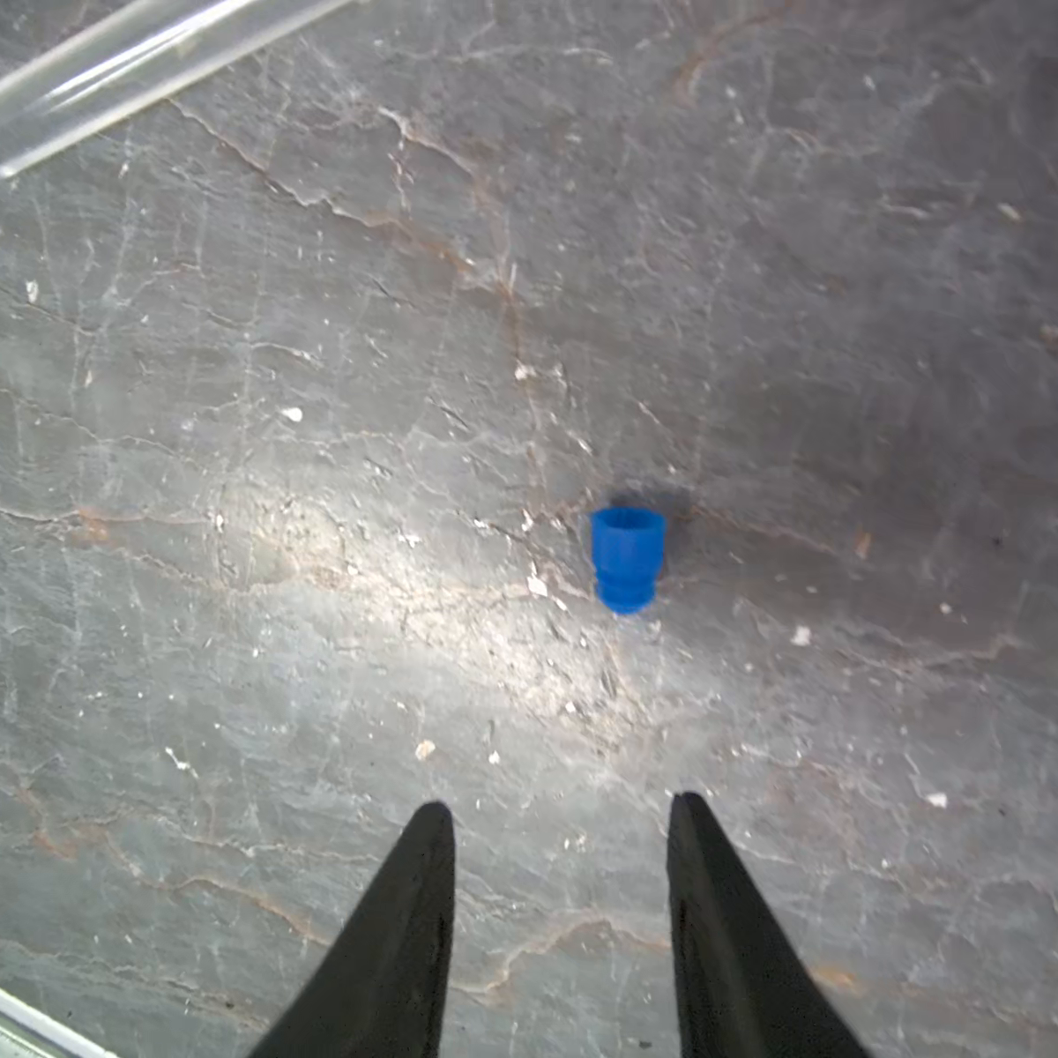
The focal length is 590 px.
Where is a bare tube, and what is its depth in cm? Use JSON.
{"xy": [157, 46], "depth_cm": 13.1}
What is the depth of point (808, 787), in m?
0.150
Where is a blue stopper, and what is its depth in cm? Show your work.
Location: (628, 531)
Edges: (592, 560), (662, 560)
Apparent size = 662 - 592 = 70 px
Real size ≈ 1.5 cm
Depth = focal length · real size / apparent size = 590 · 1.5 / 70 = 12.6 cm
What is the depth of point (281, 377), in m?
0.144
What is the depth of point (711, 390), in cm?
13.3
